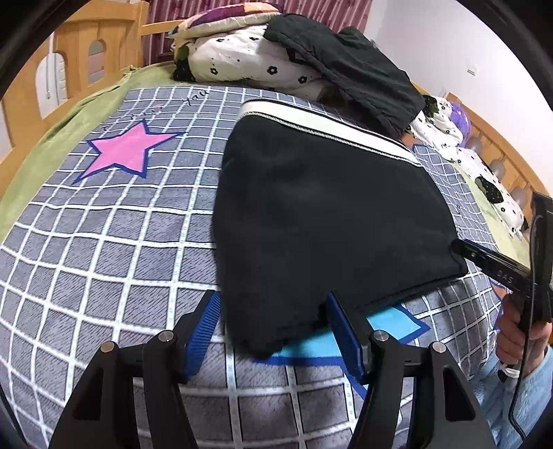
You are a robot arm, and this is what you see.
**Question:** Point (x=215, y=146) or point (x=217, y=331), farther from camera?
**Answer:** point (x=215, y=146)

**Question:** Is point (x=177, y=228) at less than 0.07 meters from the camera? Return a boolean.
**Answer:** false

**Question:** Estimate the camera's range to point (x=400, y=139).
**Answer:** 0.542 meters

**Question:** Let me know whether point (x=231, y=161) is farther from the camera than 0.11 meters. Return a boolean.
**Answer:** true

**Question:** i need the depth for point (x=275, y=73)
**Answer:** 0.444 meters

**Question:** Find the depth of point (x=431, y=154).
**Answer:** 0.520 meters

